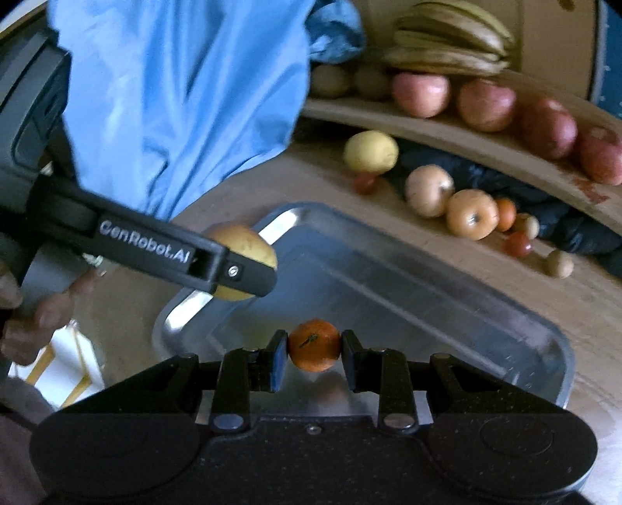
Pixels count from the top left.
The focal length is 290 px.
Is it the case that the spot at [258, 432] lies farther from the camera than the small orange located at [315, 345]? Answer yes or no.
No.

Is it the case that the spot at [150, 356] lies farther from the camera than the spot at [215, 152]? Answer yes or no.
No.

Is it the case that the spot at [387, 114] lies farther from the camera than the spot at [365, 299]? Answer yes or no.
Yes.

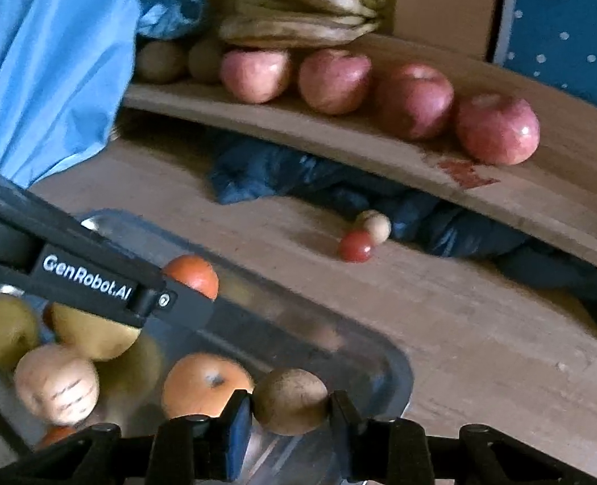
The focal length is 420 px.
Is it the case that the spot at [419, 110] lies farther from the camera than the kiwi located at [290, 399]? Answer yes or no.
Yes.

Is it the case that the spot at [81, 414] lies farther from the camera than the spot at [112, 262]? Answer yes or no.
Yes.

Is it the case that the spot at [317, 240] lies farther from the camera than the spot at [466, 376]? Answer yes or no.
Yes.

